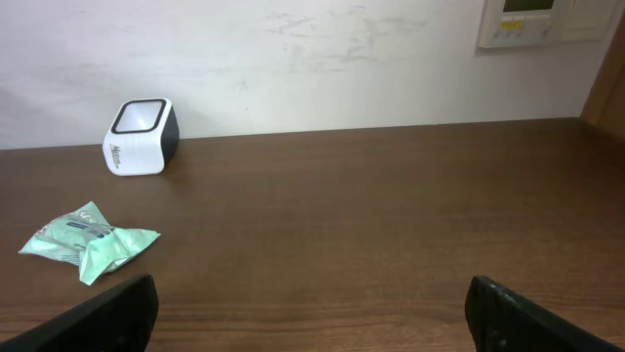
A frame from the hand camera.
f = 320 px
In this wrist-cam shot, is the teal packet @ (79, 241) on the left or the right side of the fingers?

left

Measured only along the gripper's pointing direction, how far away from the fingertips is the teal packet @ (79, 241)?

about 19.3 cm

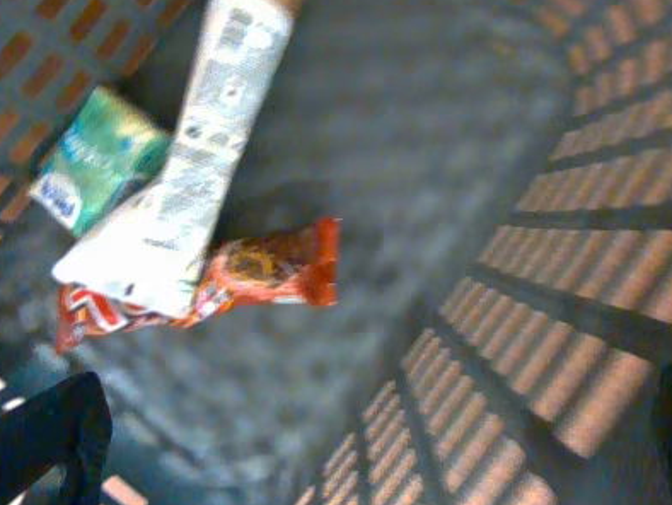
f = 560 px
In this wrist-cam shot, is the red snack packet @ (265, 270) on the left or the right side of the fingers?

left

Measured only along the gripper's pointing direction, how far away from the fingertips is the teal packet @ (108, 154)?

about 20.7 cm

